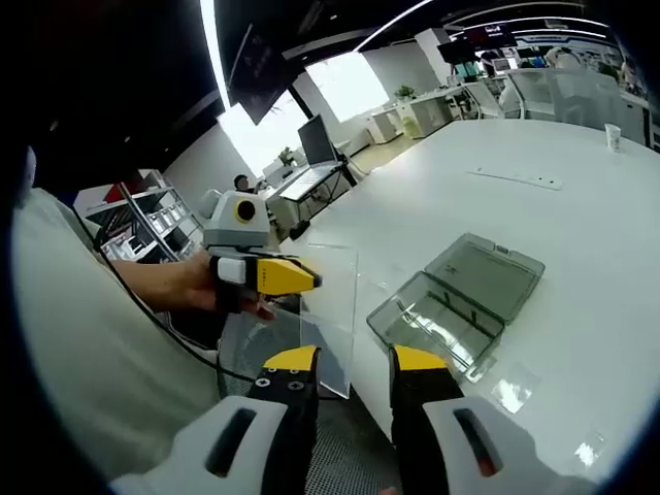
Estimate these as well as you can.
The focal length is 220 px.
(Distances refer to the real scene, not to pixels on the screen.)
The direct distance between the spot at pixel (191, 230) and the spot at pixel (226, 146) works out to 1.86 metres.
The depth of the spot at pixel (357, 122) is 4.42 metres.
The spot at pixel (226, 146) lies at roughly 3.39 metres from the camera.
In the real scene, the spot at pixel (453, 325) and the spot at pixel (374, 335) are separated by 0.13 metres, point to point.
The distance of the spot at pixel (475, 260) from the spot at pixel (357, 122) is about 5.10 metres.
